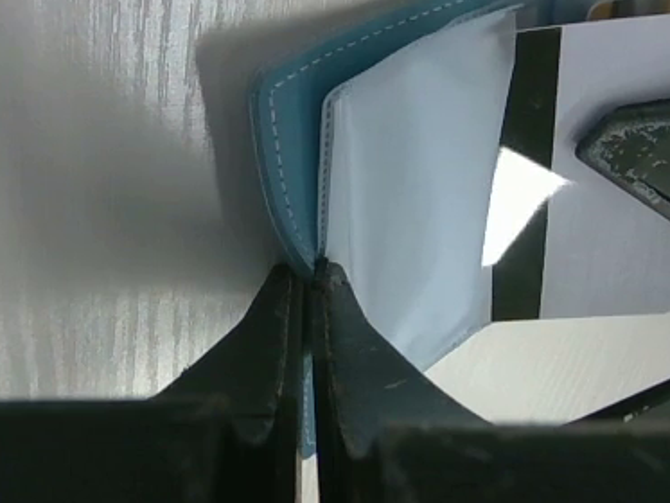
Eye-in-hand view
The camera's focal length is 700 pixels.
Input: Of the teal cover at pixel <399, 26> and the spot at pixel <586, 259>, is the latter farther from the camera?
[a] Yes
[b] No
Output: a
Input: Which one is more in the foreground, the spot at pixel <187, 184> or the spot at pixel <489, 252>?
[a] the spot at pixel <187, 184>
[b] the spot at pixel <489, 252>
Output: a
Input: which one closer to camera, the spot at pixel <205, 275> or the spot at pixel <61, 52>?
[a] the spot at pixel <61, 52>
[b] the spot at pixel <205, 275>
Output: a
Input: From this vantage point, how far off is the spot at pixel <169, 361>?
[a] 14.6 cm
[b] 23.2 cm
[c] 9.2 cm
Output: a
